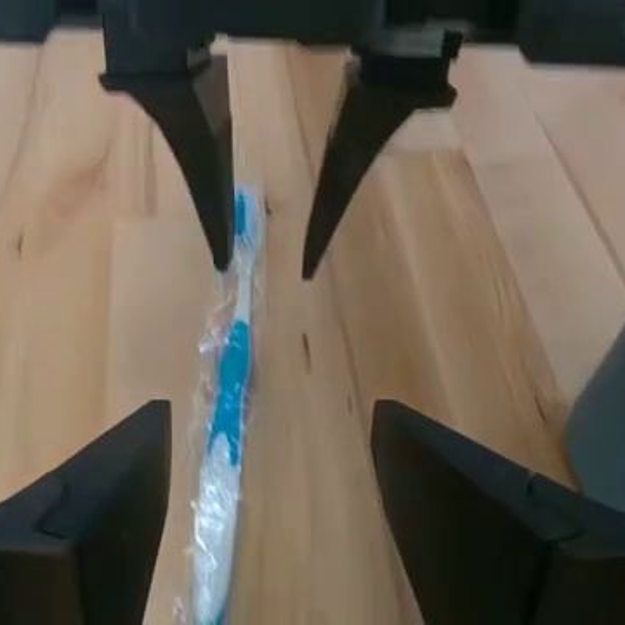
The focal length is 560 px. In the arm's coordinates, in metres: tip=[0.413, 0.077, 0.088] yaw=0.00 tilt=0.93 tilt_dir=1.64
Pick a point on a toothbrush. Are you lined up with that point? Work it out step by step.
Toothbrush: pixel (221, 469)
Going straight down, the gripper lands at: (290, 530)
Gap right in the image: about -0.024 m
Gap up in the image: about 0.021 m
Image right, in the arm's axes = (cos(yaw), sin(yaw)) = (cos(0.00), sin(0.00)) = (1.000, 0.000)
Image up, in the arm's axes = (-sin(yaw), cos(yaw)) = (0.000, 1.000)
Move = gap right * image right + gap up * image up = -0.024 * (1.000, 0.000) + 0.021 * (0.000, 1.000) = (-0.024, 0.021) m
Goal = tip + move = (0.413, 0.077) + (-0.024, 0.021) = (0.389, 0.098) m
Distance to move = sqrt((-0.024)^2 + 0.021^2) = 0.032 m
Lined up (within 0.02 m)? 0.032 >= 0.02, so no
